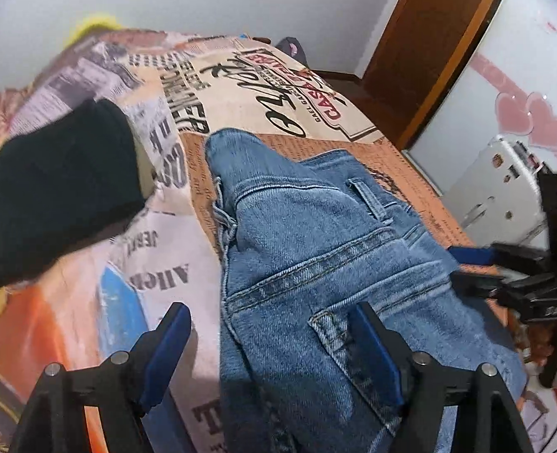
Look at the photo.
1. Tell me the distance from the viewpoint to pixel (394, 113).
The camera is separated from pixel (394, 113) by 180 centimetres.
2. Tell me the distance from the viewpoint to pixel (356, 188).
The camera is separated from pixel (356, 188) by 20 centimetres.
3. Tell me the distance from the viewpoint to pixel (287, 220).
The camera is separated from pixel (287, 220) by 14 centimetres.
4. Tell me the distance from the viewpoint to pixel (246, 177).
The camera is separated from pixel (246, 177) by 16 centimetres.
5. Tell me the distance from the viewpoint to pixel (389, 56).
The camera is separated from pixel (389, 56) by 164 centimetres.
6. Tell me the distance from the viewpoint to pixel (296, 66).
The camera is separated from pixel (296, 66) by 49 centimetres.
